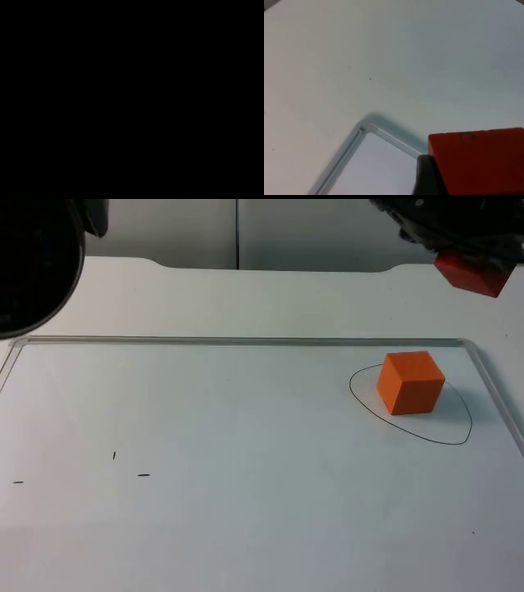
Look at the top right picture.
farther from viewpoint the spot at [397, 148] vs the red cube @ [479, 162]	the spot at [397, 148]
Euclidean distance the spot at [316, 43] to the red cube @ [479, 162]	342 mm
Distance (the spot at [365, 106], the spot at [397, 148])	75 mm
